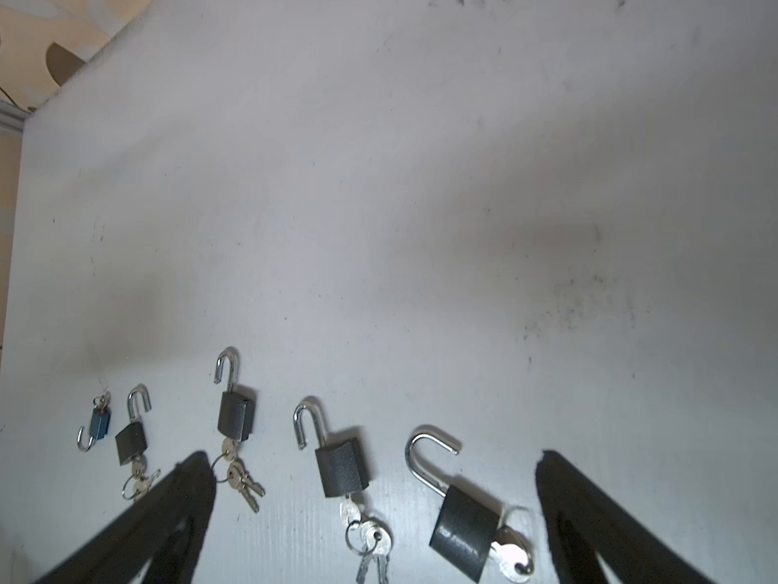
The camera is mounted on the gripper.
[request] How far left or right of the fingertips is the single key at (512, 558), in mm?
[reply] Estimate: 71 mm to the right.
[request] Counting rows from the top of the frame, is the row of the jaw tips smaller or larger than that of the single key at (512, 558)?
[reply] The row number is smaller for the jaw tips.
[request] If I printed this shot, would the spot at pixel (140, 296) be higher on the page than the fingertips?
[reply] Yes.
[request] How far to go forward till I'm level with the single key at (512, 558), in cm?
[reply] The single key at (512, 558): 2.8 cm.
